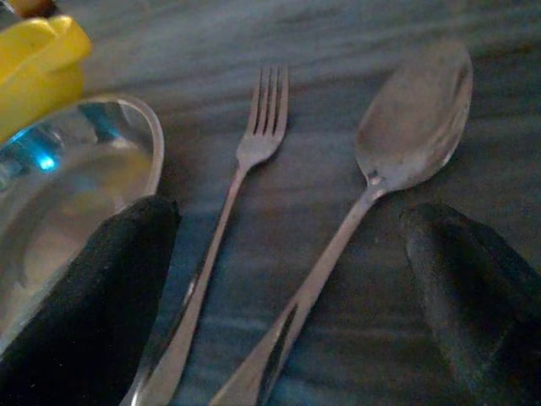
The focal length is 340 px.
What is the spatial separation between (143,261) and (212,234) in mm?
73

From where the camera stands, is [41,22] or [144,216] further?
[41,22]

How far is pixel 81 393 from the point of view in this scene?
0.186 feet

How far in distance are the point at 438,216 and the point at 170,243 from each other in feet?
0.231

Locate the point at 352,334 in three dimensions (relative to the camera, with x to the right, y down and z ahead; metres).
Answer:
(0.026, 0.044, 0.108)

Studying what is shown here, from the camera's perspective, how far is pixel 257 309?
4.87 inches

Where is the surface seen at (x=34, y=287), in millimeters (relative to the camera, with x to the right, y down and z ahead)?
(-120, 46, 173)

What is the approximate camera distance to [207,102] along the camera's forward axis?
8.07 inches

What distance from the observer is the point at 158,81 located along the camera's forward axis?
0.791ft

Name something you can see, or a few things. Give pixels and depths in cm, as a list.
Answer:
- fork [228,211]: 15.1 cm
- spoon [405,127]: 14.2 cm

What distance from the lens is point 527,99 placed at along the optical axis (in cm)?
13.1

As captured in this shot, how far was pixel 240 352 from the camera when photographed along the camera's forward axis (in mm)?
117

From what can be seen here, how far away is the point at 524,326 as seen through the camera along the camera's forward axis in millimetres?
57

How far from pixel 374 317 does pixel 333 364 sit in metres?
0.019

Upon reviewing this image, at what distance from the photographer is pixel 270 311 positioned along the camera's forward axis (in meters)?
0.121

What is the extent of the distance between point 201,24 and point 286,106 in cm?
13.9

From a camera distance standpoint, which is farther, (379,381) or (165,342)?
(165,342)

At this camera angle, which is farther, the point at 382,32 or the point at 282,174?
the point at 382,32
